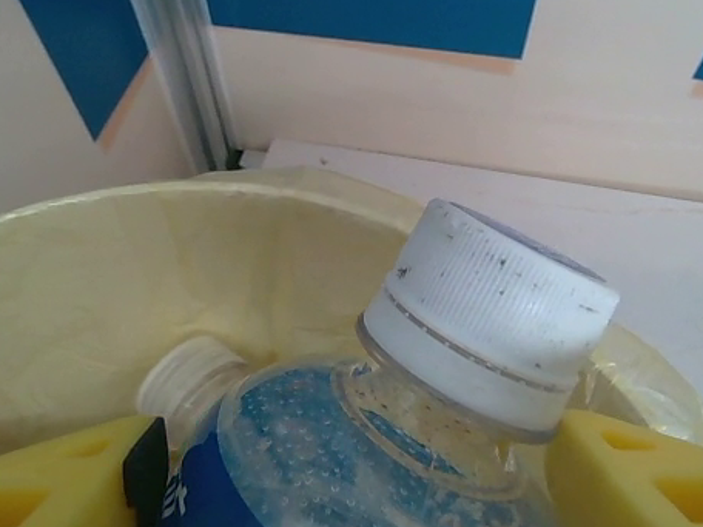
Say the metal post at (167, 3) is blown rightward. Does it drift toward the edge or the middle of the image?
Answer:
the middle
To slide the pale-yellow bin at (82, 228) to the horizontal centre of the photo, which way should it move, left or right?
Answer:
right
